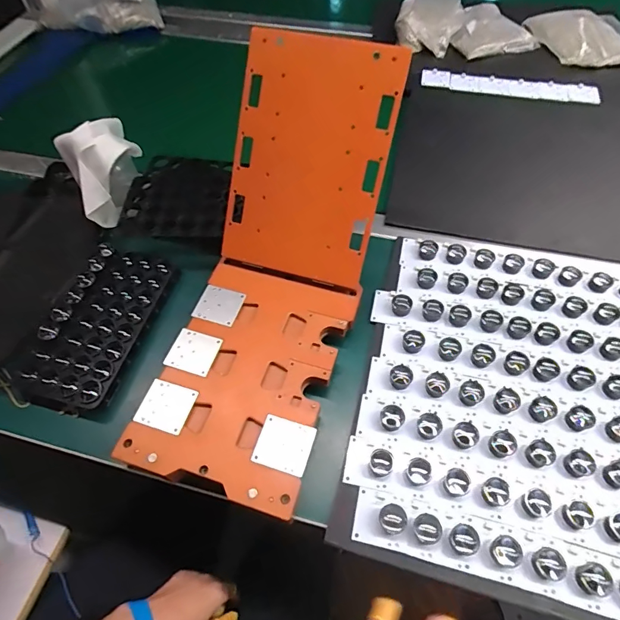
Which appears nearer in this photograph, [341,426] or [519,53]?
[341,426]

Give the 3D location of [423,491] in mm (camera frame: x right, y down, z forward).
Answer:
(102, 164, 382)

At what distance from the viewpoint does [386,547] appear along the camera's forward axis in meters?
0.359

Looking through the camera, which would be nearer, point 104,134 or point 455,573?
point 455,573

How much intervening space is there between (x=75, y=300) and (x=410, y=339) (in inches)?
14.69

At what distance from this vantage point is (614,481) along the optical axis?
38.1 centimetres

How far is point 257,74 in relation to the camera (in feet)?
1.408

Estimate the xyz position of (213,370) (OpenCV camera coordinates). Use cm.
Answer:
(-9.7, 6.1, 42.3)

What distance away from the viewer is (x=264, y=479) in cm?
36.6

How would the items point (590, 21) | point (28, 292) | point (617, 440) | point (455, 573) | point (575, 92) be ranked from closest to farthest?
point (455, 573), point (617, 440), point (28, 292), point (575, 92), point (590, 21)

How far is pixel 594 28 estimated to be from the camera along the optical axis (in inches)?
30.43

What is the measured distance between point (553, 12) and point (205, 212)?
0.788 metres

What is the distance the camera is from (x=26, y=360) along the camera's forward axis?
17.29 inches

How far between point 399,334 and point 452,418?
0.104 m

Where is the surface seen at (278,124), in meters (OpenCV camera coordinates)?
(-0.033, -0.192, 0.435)

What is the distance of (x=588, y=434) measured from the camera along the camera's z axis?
0.406 meters

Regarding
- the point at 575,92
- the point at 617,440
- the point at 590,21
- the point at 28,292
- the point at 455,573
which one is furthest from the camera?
the point at 590,21

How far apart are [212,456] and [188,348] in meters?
0.114

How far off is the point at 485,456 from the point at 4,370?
19.40 inches

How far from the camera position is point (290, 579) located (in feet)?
1.860

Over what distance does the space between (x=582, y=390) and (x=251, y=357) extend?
1.111 ft

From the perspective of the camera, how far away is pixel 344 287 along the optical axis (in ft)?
1.512

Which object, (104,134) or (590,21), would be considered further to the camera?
(590,21)
